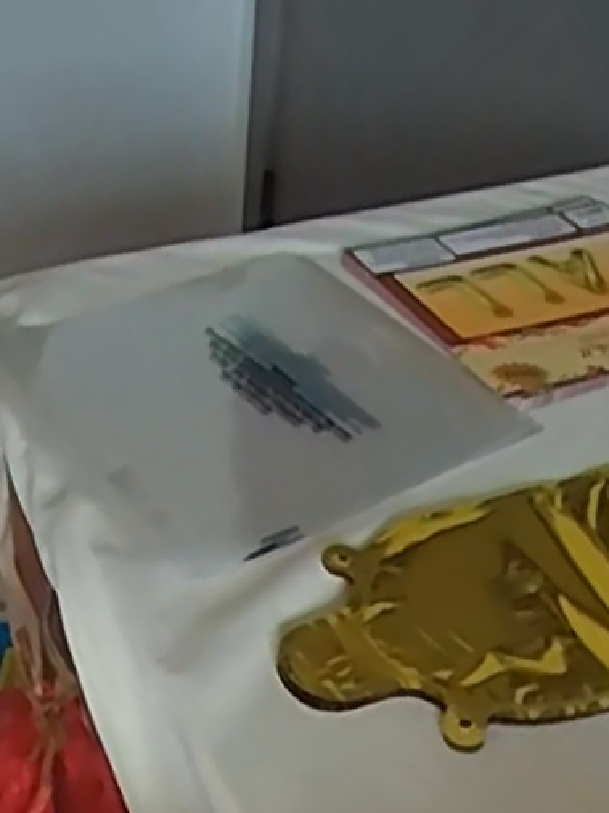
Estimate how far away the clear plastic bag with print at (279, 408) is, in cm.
59.1
